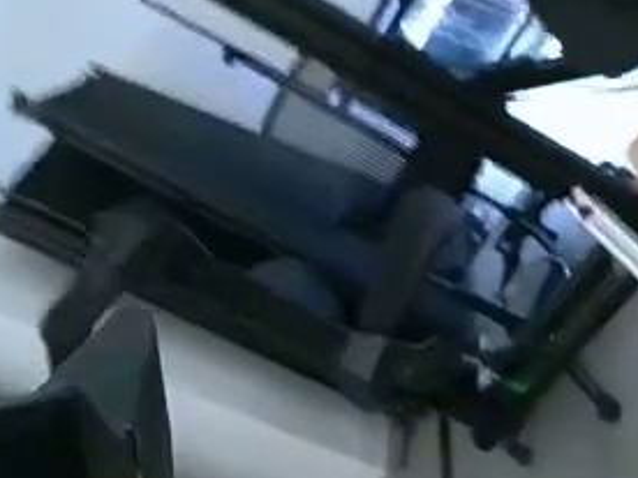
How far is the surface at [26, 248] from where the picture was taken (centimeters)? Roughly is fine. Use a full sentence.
The z-distance from the camera to the surface at [26, 248] is 301 cm.
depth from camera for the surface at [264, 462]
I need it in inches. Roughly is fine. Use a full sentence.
The camera sees the surface at [264, 462] at a depth of 127 in.
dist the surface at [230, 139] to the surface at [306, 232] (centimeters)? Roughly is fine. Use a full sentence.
The surface at [306, 232] lies at a distance from the surface at [230, 139] of about 67 cm.
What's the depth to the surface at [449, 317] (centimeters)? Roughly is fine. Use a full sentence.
The surface at [449, 317] appears at a camera distance of 260 cm.
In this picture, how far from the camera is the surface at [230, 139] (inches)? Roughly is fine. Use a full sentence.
Measured from the camera, the surface at [230, 139] is 120 in away.
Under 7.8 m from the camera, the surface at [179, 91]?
Yep.
